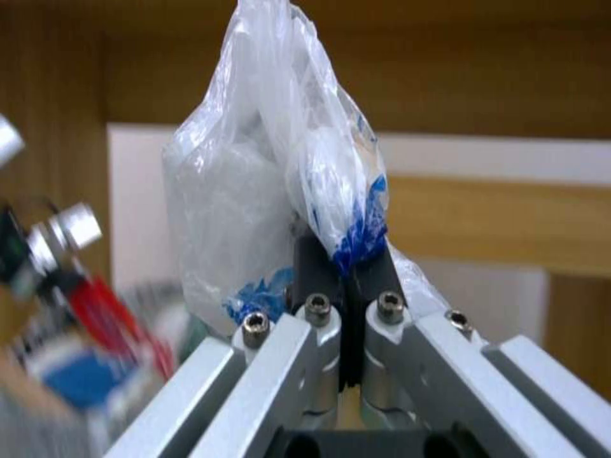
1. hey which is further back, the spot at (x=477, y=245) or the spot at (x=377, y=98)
The spot at (x=377, y=98).
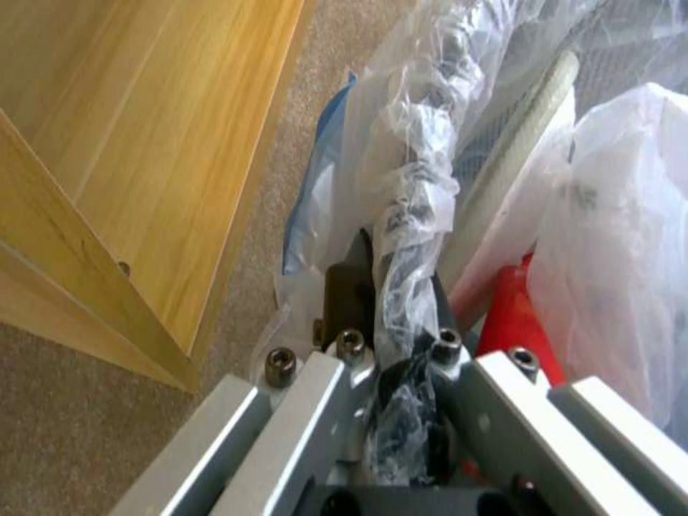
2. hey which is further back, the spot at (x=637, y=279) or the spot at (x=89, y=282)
The spot at (x=89, y=282).
